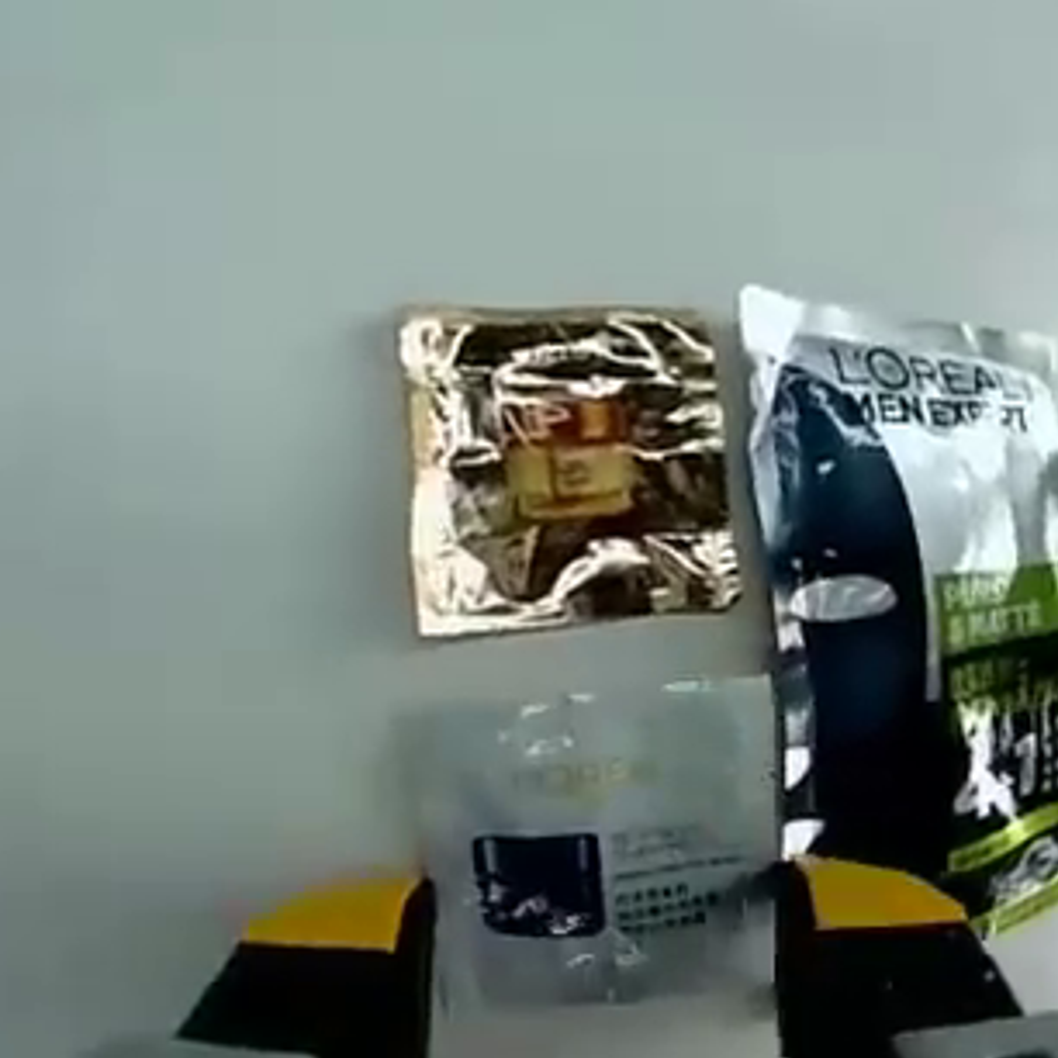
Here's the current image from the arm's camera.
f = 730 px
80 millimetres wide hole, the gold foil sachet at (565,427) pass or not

yes

